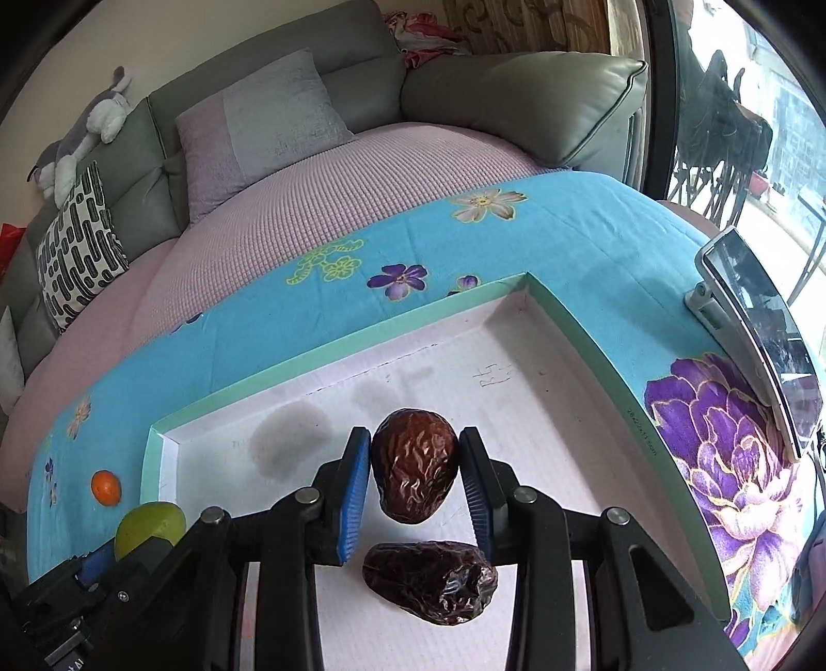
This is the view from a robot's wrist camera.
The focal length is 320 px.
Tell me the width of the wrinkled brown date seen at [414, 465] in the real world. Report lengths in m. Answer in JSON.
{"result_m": 0.03}

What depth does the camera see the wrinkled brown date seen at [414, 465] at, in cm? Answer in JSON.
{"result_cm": 10}

